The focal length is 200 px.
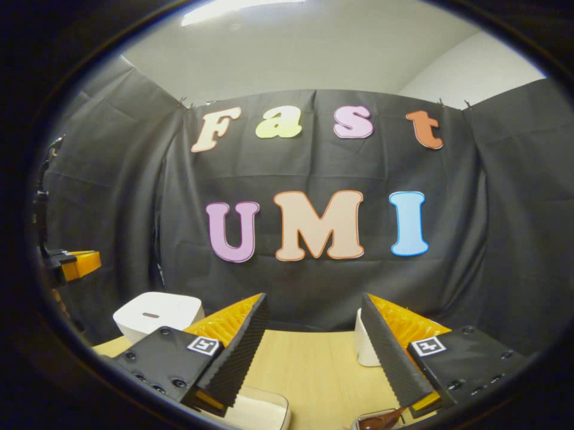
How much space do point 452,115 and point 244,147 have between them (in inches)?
48.72

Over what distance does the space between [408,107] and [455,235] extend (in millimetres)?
826

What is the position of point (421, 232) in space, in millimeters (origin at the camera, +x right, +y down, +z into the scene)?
(579, 86, 683)

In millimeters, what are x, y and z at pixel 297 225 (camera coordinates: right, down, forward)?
(43, 50, 806)

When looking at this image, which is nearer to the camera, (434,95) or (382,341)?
(382,341)

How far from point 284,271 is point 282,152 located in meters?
0.611

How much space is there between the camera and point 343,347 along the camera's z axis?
50.7 centimetres

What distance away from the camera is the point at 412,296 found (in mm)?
639

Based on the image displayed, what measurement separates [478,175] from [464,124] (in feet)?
1.339

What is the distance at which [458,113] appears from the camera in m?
0.662

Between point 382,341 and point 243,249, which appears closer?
point 382,341

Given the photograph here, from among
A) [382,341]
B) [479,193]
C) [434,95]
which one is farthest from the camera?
[434,95]

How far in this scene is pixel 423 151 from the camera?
716 mm

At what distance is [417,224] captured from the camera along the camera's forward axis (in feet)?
2.272

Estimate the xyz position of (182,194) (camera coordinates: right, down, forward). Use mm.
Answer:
(-587, -125, 947)

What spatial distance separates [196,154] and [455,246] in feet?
4.776

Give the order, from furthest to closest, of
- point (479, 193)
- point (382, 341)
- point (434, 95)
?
point (434, 95), point (479, 193), point (382, 341)

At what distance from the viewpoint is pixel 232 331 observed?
93 mm

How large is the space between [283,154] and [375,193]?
0.464 m

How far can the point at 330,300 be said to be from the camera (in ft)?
2.457

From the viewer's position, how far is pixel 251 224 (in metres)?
0.857

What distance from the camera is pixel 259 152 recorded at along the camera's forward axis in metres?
0.891
